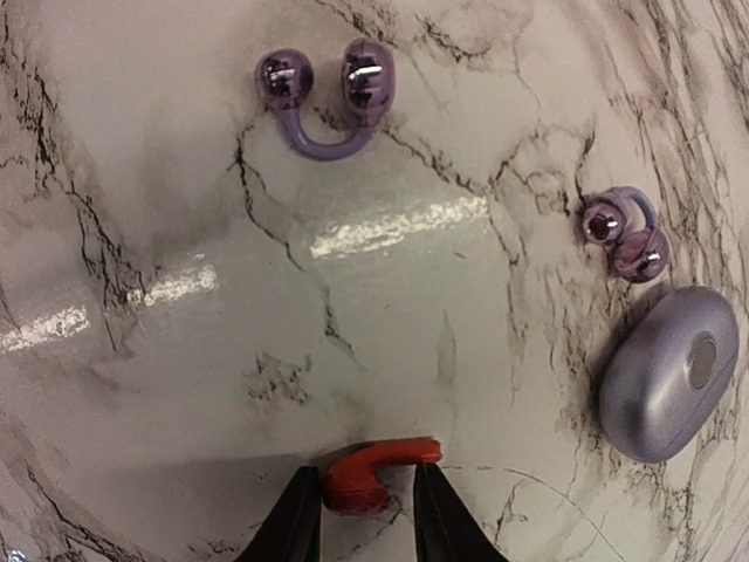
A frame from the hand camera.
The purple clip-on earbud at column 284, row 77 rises 0.016 m from the work surface.
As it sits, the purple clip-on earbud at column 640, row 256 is 0.016 m tall.
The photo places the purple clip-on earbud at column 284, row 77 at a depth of 0.074 m.
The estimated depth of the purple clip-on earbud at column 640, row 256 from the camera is 0.095 m.
